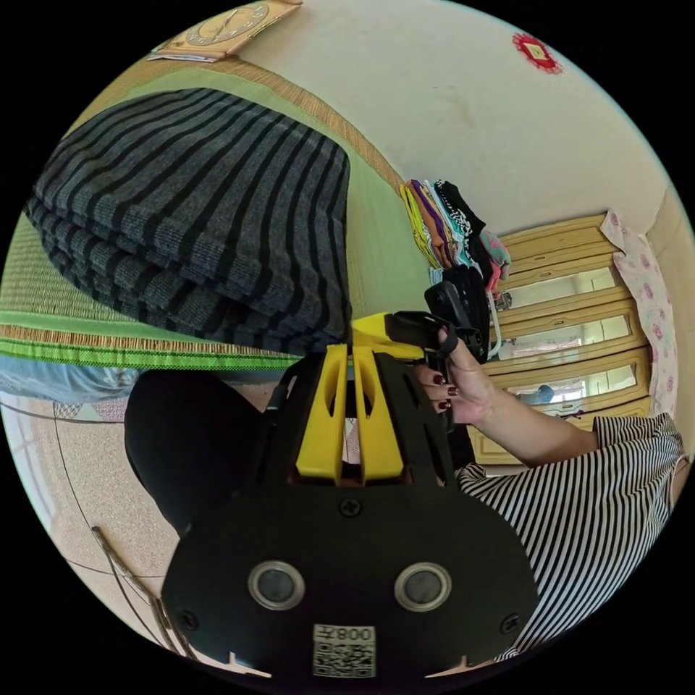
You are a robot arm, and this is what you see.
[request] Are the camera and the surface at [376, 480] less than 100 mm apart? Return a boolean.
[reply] True
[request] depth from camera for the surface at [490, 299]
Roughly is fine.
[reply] 154 cm.
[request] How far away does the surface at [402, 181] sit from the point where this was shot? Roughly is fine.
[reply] 103 cm.
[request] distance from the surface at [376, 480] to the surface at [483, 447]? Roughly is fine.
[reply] 233 cm.
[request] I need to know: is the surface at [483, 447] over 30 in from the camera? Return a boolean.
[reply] True
